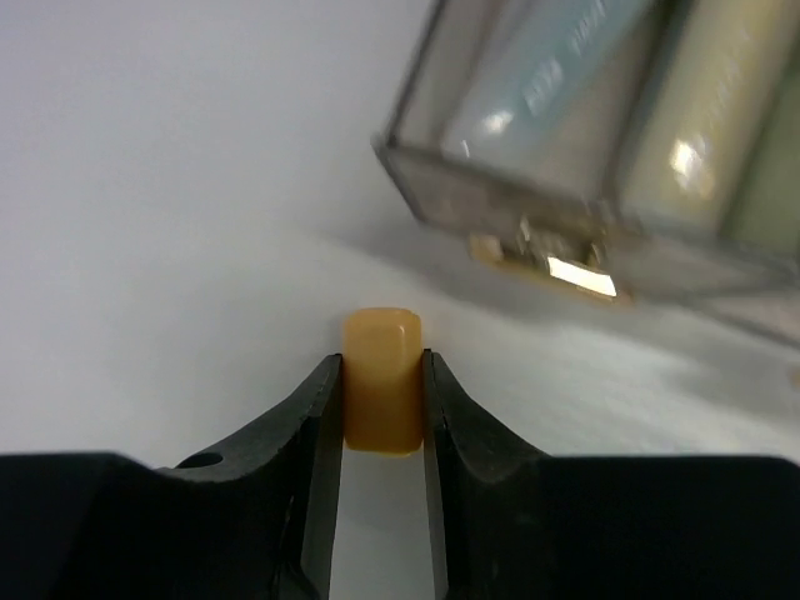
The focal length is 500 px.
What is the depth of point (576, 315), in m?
0.144
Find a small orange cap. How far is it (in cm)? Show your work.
Location: (383, 394)
Edges: (383, 308), (383, 453)
Size in pixels = 453 − 308 = 145 px
True size ≈ 4.1 cm
Distance = focal length × true size / size in pixels = 500 × 4.1 / 145 = 14.1 cm
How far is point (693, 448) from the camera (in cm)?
13.8
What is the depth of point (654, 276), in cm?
11.2
